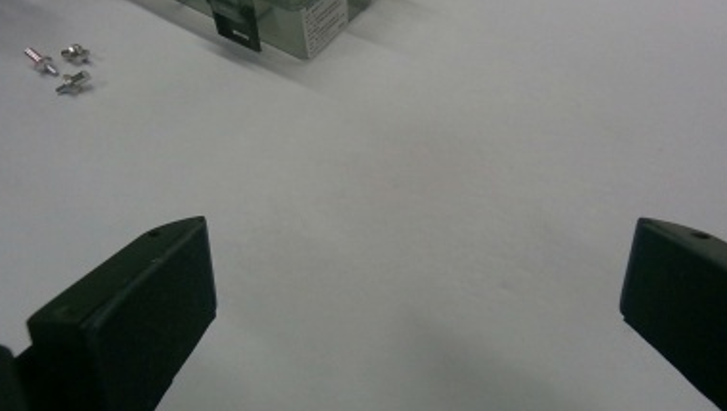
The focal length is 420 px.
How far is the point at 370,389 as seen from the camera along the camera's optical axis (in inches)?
5.50

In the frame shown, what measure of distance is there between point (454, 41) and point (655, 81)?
104mm

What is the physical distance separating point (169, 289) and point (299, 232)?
0.097m

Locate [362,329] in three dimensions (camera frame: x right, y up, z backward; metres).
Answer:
(0.000, -0.045, -0.150)

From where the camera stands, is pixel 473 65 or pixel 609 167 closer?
pixel 609 167

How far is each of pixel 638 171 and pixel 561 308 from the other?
78mm

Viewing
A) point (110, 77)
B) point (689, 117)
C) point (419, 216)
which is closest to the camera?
point (419, 216)

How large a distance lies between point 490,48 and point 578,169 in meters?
0.084

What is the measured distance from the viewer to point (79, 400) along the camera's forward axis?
0.058 metres

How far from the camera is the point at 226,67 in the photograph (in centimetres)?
22.2

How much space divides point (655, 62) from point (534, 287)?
0.151m

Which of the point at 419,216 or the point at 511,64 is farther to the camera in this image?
the point at 511,64

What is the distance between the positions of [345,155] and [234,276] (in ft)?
0.232

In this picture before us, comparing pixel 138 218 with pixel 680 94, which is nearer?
pixel 138 218

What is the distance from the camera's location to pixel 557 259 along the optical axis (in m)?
0.161

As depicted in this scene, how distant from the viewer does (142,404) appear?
0.220 feet

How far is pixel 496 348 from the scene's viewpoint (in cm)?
14.5

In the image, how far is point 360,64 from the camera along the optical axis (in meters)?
0.219

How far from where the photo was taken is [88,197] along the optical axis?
7.23 inches

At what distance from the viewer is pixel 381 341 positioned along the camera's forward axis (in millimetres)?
148

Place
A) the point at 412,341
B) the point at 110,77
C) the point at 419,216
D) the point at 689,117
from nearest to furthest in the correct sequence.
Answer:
the point at 412,341 < the point at 419,216 < the point at 689,117 < the point at 110,77

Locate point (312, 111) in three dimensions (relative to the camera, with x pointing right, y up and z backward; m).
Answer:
(-0.024, 0.045, -0.204)

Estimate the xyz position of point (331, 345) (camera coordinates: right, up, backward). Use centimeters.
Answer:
(-1.1, -5.0, -14.8)
